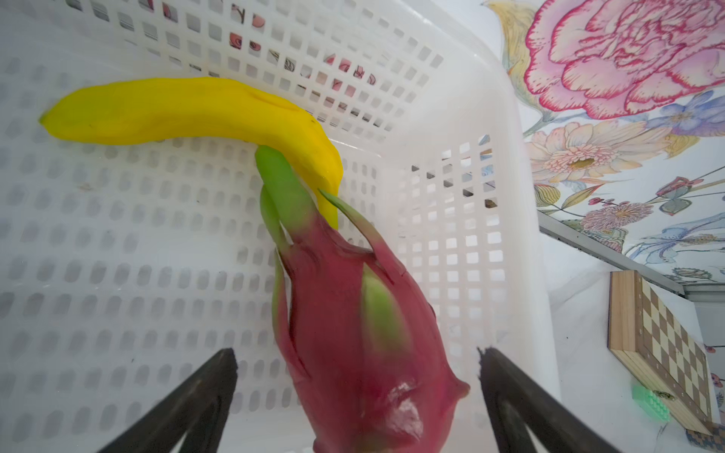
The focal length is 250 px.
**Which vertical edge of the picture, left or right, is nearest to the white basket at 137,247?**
Left

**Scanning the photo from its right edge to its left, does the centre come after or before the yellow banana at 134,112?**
Before

